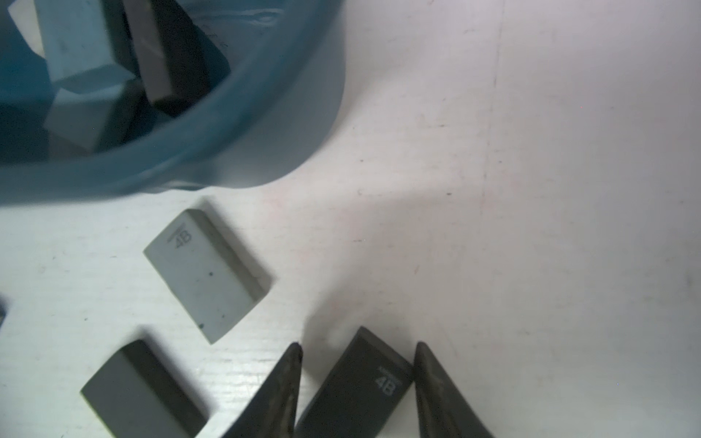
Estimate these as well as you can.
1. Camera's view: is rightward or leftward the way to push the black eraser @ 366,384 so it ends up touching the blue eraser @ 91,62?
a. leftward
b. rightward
a
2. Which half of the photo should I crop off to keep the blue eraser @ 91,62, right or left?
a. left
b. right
b
